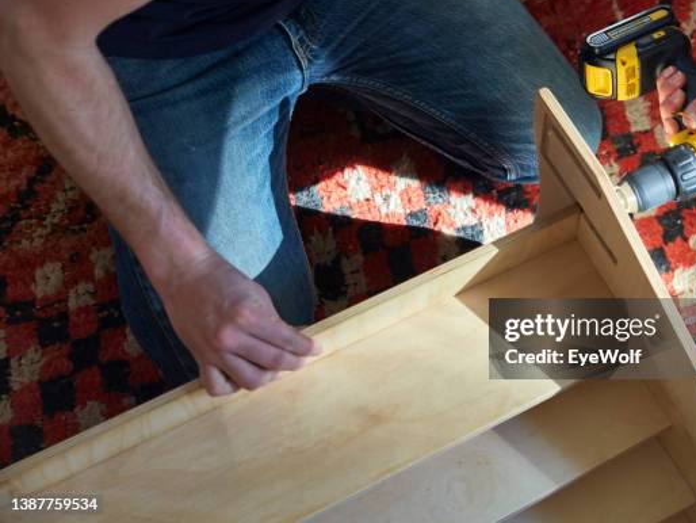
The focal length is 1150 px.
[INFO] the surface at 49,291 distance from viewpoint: 108 centimetres
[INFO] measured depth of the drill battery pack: 103 centimetres
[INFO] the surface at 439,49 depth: 100 centimetres
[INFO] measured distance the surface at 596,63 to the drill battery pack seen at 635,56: 4 centimetres
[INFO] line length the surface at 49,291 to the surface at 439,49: 43 centimetres
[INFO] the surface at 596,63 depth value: 104 centimetres
